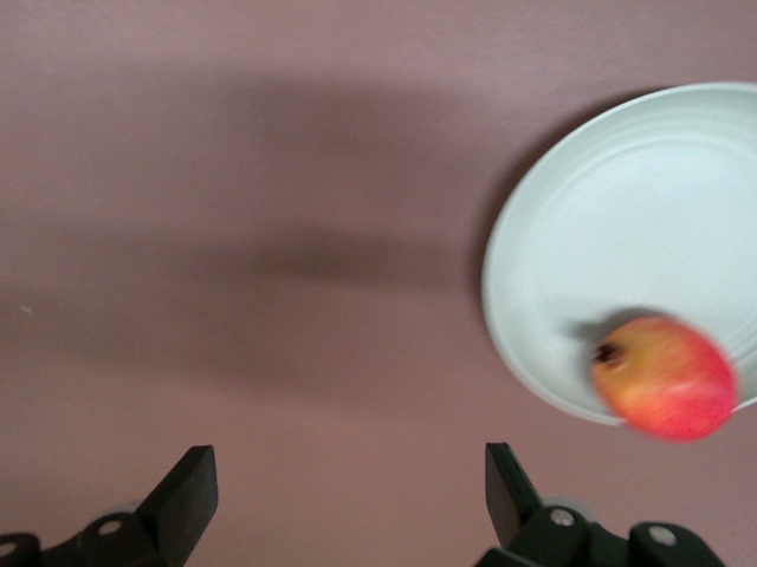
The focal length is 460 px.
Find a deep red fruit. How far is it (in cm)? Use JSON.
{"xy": [664, 378], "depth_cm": 26.5}
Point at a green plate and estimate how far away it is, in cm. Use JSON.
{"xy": [628, 226], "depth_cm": 29.5}
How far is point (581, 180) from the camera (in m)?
0.286
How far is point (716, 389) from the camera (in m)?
0.262
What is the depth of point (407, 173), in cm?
30.5
